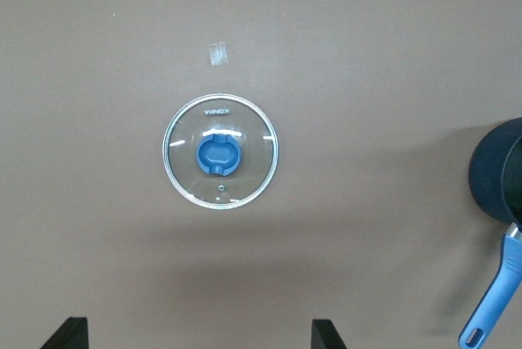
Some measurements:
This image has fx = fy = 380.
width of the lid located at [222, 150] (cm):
17.0
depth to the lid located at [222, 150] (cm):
52.9
